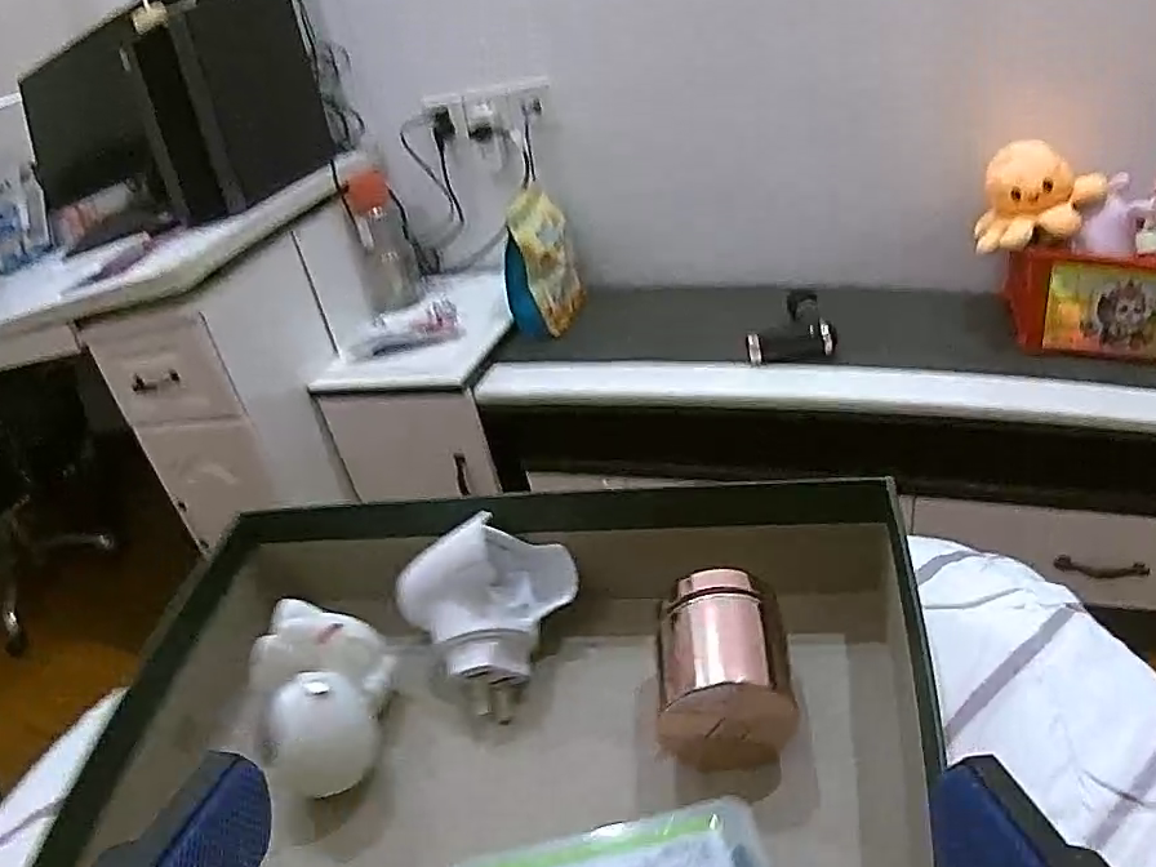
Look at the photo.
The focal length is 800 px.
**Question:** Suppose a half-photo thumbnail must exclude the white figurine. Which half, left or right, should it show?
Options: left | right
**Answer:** right

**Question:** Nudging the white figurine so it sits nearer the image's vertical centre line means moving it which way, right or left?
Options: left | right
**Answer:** right

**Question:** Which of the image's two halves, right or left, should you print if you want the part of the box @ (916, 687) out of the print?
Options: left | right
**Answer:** left

